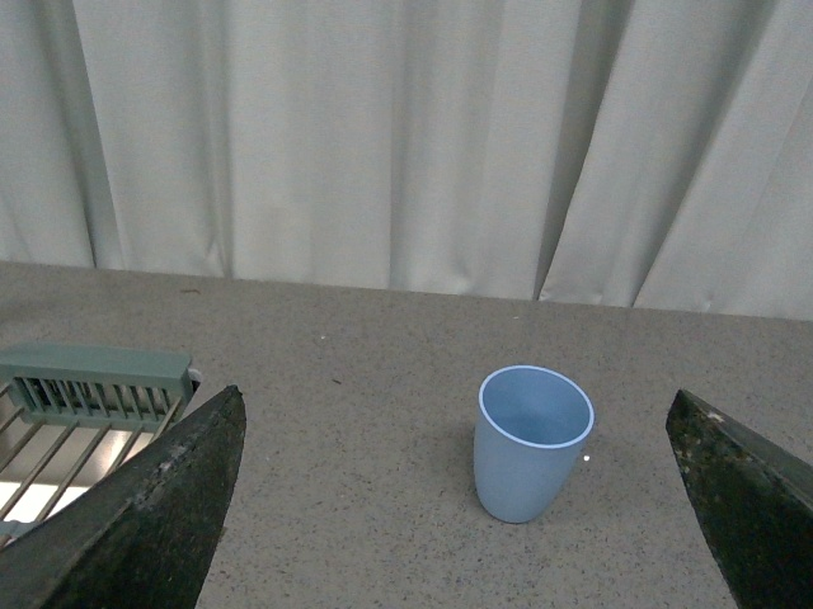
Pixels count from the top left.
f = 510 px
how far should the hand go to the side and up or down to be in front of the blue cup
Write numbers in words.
right nine centimetres, then down twenty-one centimetres
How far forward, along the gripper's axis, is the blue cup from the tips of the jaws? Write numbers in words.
twenty-two centimetres
